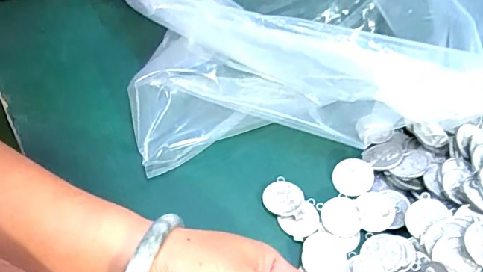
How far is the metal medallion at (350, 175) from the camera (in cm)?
34.4
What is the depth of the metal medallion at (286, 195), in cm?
33.4
